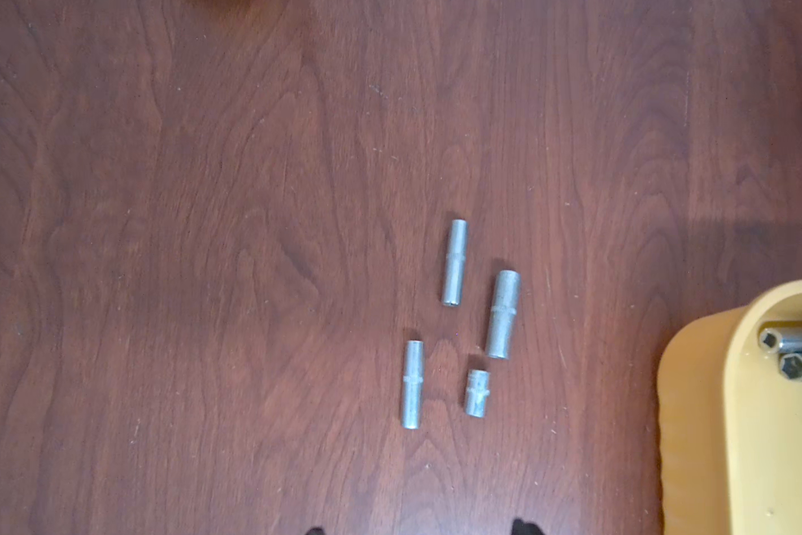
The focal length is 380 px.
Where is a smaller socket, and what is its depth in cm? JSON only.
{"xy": [477, 390], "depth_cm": 21.7}
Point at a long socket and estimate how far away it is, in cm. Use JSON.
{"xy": [413, 352], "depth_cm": 21.7}
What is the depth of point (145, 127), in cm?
22.4
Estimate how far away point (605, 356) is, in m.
0.24
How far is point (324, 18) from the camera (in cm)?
23.9
